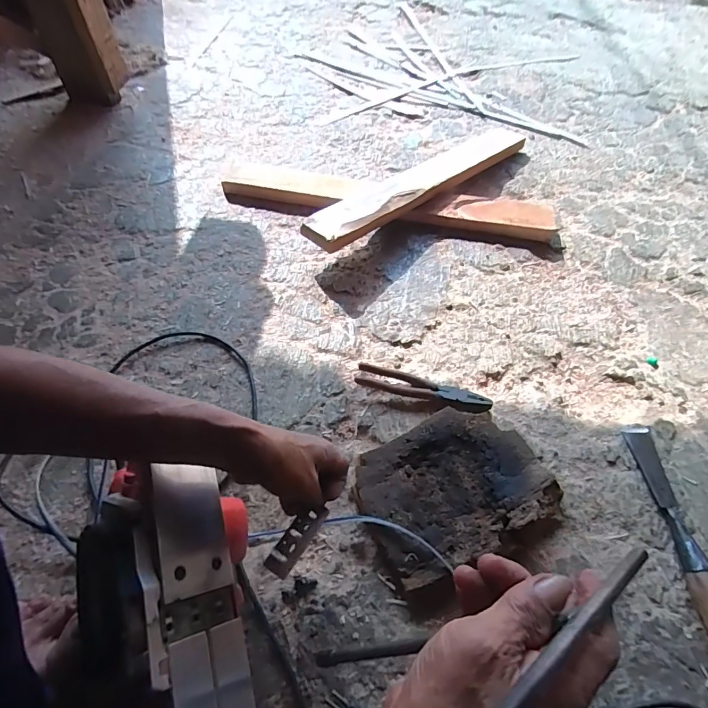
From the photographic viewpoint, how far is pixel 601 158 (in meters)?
1.06

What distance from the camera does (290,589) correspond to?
18.30 inches

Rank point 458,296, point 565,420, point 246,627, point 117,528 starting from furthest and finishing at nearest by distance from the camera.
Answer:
point 458,296
point 565,420
point 246,627
point 117,528

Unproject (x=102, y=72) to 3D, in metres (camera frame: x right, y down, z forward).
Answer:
(-0.543, -0.608, 0.905)

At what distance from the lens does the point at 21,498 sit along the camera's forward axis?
0.51 metres

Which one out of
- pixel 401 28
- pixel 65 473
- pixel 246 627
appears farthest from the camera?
pixel 401 28

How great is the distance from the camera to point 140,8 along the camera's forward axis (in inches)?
52.82

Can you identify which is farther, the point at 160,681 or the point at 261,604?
the point at 261,604

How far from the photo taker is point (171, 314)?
0.68 meters

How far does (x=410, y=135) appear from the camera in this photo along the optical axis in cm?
110.0

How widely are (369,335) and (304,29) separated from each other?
131.3cm

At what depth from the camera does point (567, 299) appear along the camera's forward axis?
77.3cm

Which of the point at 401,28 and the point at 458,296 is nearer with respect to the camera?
the point at 458,296

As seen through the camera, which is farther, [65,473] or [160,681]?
[65,473]

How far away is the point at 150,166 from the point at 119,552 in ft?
2.78

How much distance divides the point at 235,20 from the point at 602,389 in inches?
62.52

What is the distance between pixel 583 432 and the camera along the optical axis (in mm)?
614

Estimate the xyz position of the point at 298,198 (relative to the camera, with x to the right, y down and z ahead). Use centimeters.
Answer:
(-11.4, -31.8, 85.9)

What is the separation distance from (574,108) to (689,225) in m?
0.53

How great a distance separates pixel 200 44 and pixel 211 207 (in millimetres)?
783

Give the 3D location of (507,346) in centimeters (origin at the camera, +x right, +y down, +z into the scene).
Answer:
(25.7, -1.3, 70.2)

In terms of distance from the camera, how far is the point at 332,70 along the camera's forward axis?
1.27 meters

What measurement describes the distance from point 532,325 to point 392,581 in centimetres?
48.4
